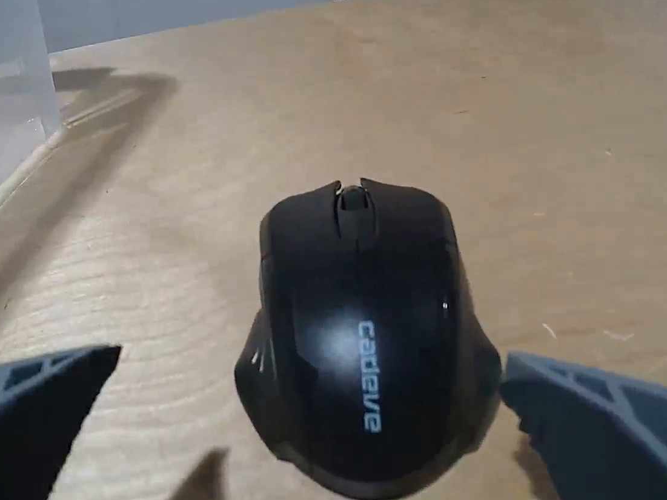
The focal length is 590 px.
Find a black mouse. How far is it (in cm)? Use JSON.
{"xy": [365, 373], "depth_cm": 14.0}
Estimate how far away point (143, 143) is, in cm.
32.0
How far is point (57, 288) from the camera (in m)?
0.221
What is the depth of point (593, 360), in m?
0.168
